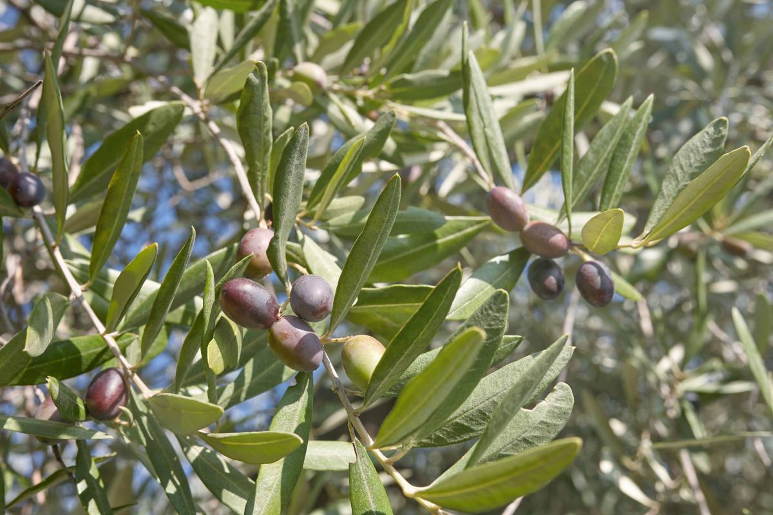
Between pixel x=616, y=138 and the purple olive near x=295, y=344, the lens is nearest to the purple olive near x=295, y=344.
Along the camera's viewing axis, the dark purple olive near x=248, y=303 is 0.31 meters out.
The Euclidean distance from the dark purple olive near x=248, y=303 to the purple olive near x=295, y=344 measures 0.02 meters.
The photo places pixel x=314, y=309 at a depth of 0.32 meters.
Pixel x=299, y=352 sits 0.32 meters from the camera.
